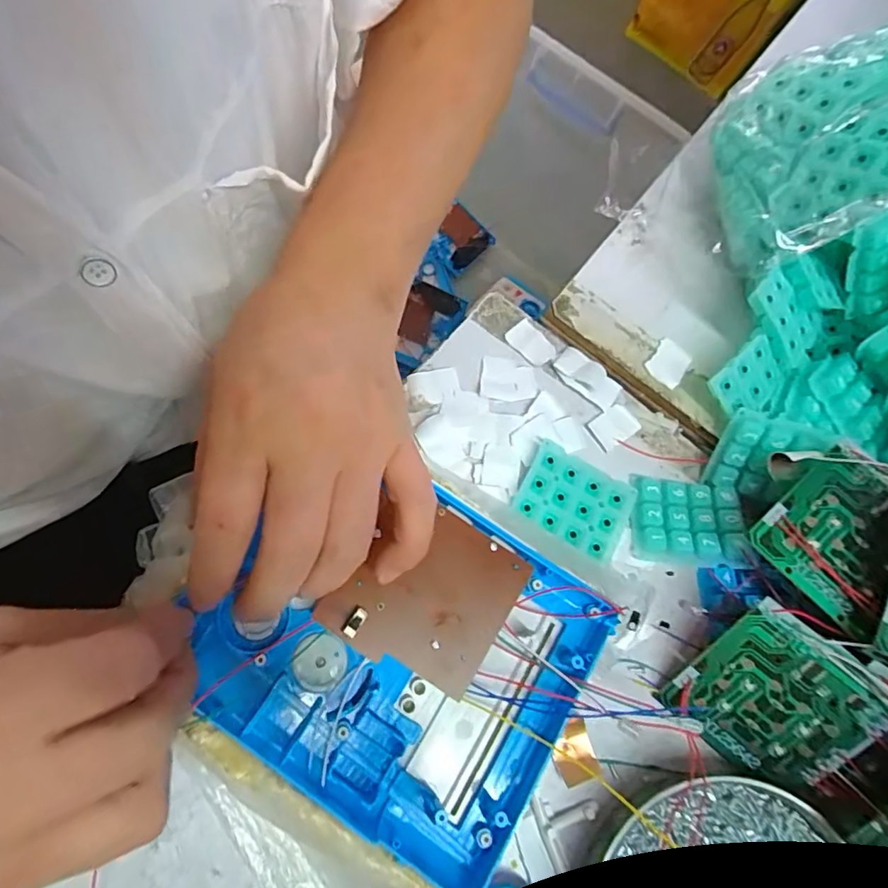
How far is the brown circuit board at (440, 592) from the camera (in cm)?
24.2
